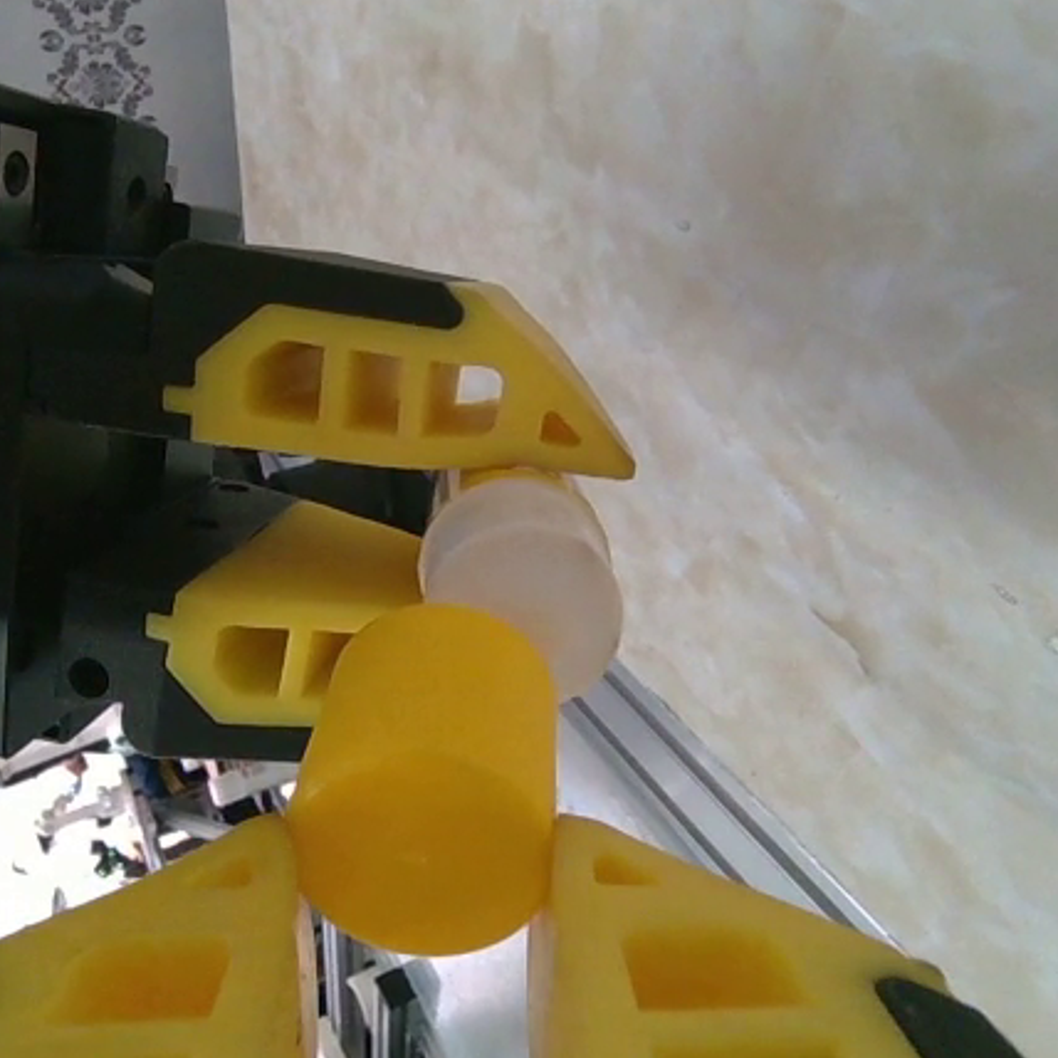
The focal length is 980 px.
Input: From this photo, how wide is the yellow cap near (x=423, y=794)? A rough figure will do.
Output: About 1 in
